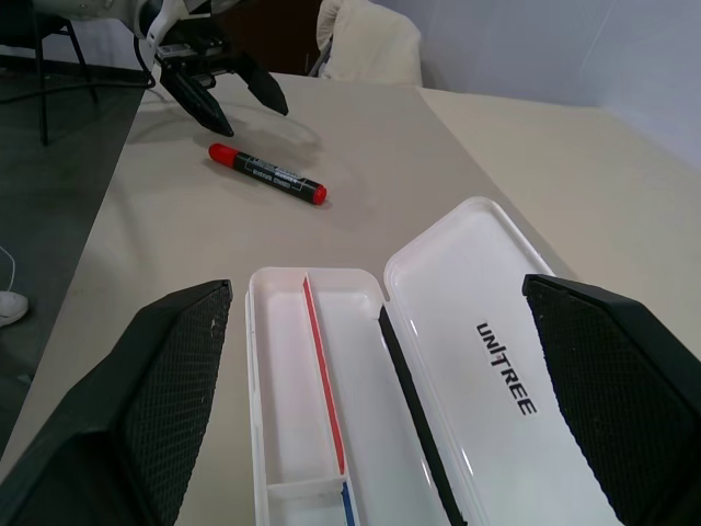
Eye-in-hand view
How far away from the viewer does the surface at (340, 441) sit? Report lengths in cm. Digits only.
21.1

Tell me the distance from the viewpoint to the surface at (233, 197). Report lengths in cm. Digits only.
37.2

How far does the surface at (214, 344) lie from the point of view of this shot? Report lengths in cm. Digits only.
9.0

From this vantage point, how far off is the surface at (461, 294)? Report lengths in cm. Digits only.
23.6

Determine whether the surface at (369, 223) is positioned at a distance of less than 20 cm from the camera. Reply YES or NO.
NO

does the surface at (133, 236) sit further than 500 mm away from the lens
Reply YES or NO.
NO

